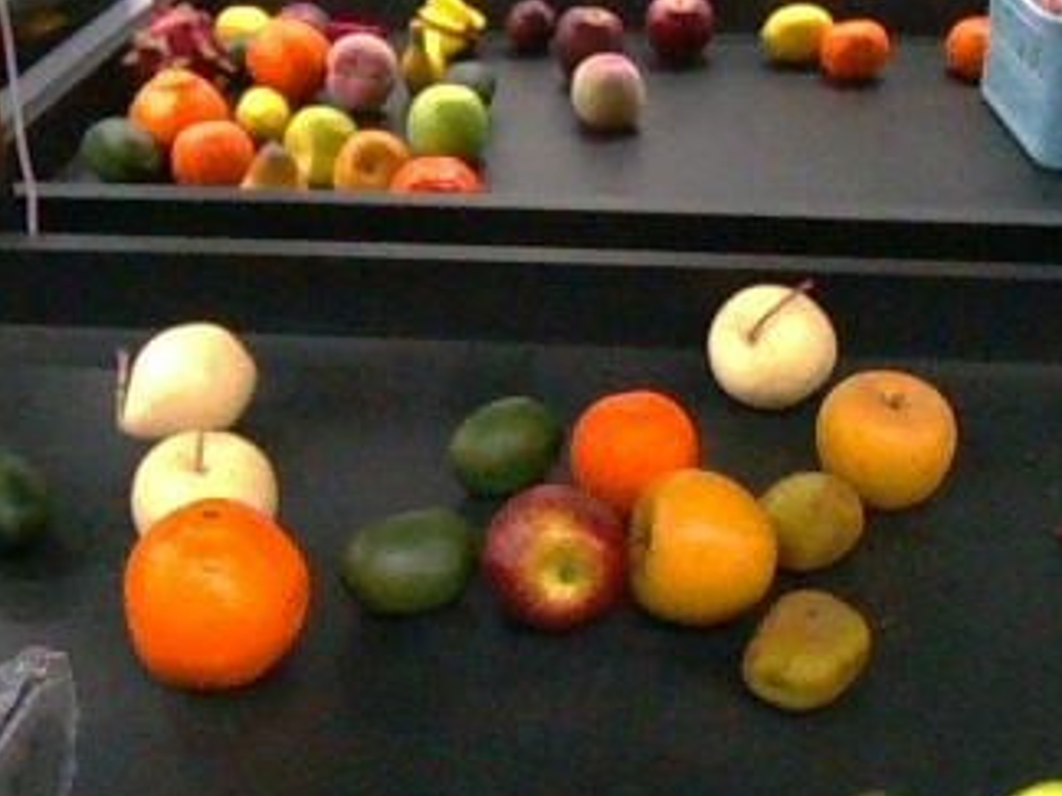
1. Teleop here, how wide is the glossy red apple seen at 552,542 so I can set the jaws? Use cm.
approximately 8.4 centimetres
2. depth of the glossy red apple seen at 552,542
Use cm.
approximately 73.1 centimetres
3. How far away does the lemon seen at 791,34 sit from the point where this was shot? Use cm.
approximately 188.4 centimetres
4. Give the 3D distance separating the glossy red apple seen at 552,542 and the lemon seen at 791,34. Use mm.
approximately 1360 millimetres
